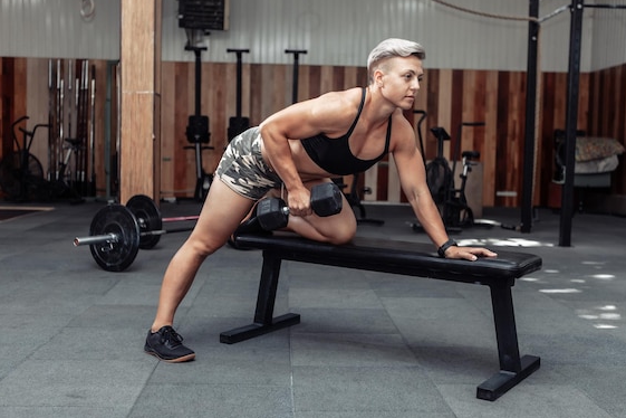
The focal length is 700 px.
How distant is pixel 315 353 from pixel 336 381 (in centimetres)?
31

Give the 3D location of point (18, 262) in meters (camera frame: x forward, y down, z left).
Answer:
(4.22, 0.32, 1.78)

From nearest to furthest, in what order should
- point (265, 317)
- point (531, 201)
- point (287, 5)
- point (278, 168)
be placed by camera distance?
point (278, 168), point (265, 317), point (531, 201), point (287, 5)

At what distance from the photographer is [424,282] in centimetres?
385

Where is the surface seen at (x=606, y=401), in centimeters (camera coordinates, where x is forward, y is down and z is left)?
(205, 56, -86)

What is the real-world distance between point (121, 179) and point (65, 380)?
9.13ft

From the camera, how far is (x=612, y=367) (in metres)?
2.39

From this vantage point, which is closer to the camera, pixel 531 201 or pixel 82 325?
pixel 82 325

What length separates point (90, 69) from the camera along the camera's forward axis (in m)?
9.16

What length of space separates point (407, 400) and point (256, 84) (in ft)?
25.4

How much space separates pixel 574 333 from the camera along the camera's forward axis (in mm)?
2829

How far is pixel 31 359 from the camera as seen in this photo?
2.32 meters

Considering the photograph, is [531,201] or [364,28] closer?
[531,201]

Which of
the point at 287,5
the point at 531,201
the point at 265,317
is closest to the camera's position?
the point at 265,317

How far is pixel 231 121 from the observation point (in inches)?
327

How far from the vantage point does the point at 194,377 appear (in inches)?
86.0

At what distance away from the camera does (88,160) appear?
362 inches

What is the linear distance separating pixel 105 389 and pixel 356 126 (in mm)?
1095

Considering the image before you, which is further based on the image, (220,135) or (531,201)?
(220,135)

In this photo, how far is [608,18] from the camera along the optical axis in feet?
30.0

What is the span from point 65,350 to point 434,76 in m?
7.85

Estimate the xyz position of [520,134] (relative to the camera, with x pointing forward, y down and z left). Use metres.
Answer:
(9.53, -1.01, -2.83)

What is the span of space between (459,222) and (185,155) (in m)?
4.29
